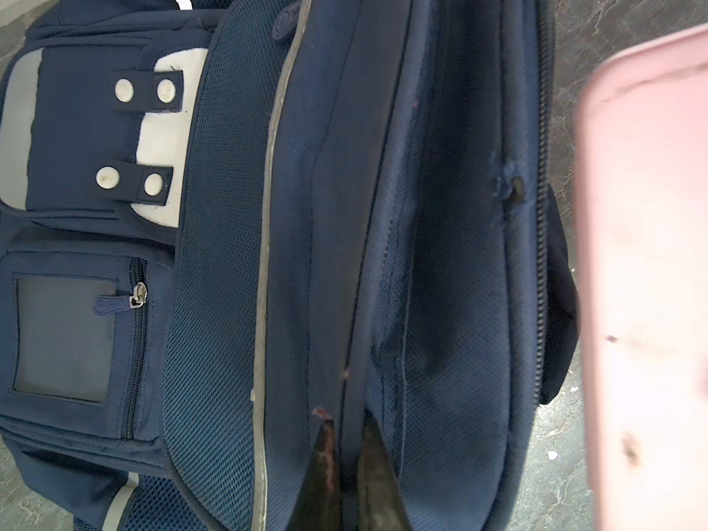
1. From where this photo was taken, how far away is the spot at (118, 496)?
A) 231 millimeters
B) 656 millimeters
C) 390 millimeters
A
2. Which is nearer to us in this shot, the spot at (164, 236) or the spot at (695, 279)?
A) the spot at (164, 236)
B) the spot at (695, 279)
B
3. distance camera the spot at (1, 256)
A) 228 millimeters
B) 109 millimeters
A
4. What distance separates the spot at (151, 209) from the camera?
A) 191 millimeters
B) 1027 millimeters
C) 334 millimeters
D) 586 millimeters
A
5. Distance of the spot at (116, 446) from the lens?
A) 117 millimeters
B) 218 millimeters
B
